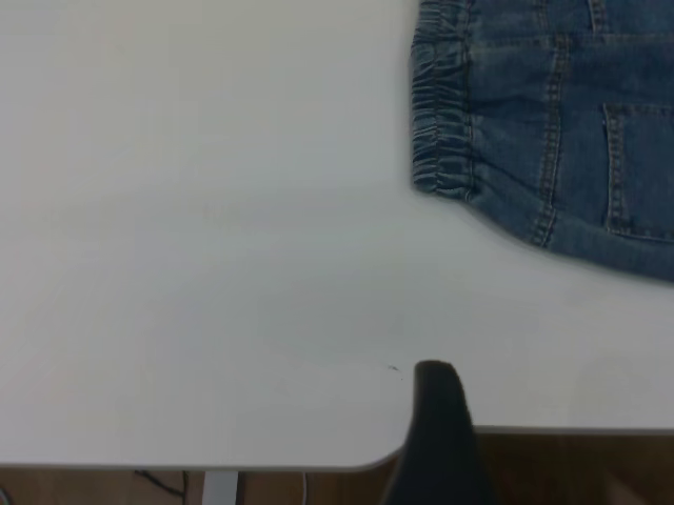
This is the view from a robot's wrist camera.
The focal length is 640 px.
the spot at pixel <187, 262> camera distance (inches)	12.6
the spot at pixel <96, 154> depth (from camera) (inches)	14.1
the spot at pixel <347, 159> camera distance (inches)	13.7
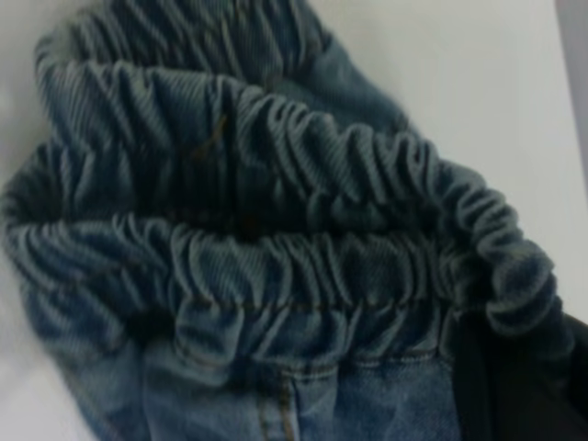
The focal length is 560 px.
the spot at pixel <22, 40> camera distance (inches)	9.1
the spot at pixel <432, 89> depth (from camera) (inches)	13.0
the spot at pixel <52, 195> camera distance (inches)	8.4
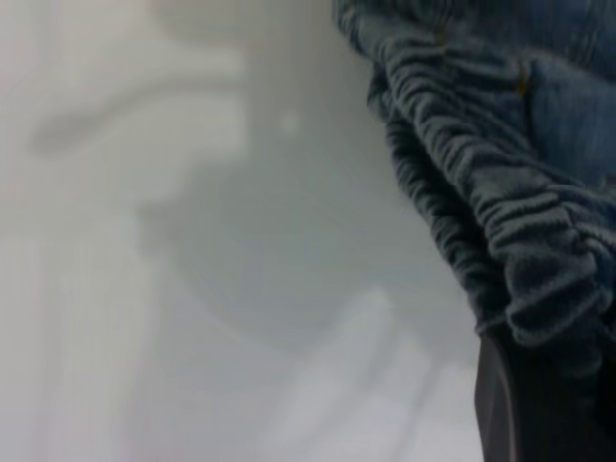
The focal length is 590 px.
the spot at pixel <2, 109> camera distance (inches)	11.1
